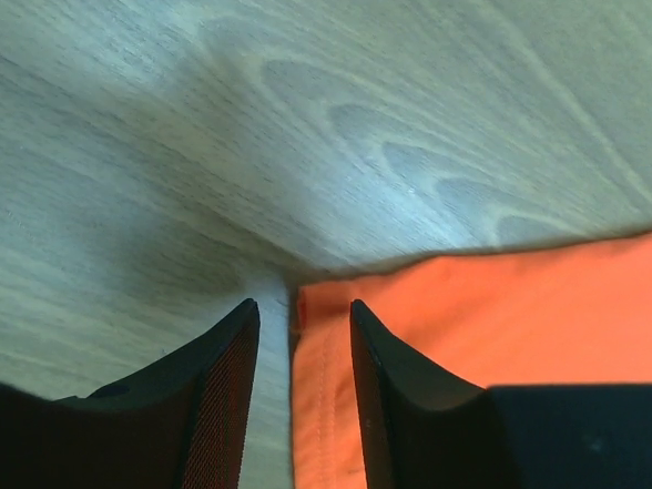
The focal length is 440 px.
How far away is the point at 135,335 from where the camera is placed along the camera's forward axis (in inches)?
6.00

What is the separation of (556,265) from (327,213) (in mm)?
111

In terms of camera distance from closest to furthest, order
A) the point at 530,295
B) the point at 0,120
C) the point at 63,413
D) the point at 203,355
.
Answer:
the point at 63,413, the point at 203,355, the point at 0,120, the point at 530,295

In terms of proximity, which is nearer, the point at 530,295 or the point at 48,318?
the point at 48,318

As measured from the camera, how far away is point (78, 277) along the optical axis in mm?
141

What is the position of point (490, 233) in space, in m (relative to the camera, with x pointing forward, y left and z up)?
(0.183, -0.069, 0.005)

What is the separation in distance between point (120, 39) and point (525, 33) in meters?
0.139

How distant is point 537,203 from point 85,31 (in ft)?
0.575

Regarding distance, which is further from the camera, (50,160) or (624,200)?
(624,200)

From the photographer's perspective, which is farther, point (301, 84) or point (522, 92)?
point (522, 92)

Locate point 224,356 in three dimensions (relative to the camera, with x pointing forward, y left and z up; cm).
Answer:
(9.6, 2.3, -2.5)

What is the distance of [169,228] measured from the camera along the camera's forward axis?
145mm

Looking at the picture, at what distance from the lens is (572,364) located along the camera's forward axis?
0.220m

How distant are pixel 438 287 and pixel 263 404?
0.284ft

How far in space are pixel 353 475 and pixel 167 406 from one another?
0.161 metres

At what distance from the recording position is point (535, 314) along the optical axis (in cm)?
20.2

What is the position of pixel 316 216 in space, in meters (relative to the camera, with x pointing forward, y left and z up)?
(0.159, 0.003, 0.010)

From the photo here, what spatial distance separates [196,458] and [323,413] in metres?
0.115

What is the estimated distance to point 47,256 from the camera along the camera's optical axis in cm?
13.6

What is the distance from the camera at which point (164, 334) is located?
0.155 metres

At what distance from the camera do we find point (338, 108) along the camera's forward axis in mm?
149

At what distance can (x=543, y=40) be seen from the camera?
16.4 centimetres

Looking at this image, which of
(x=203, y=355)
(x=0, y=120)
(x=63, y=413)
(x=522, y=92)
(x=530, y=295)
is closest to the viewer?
(x=63, y=413)
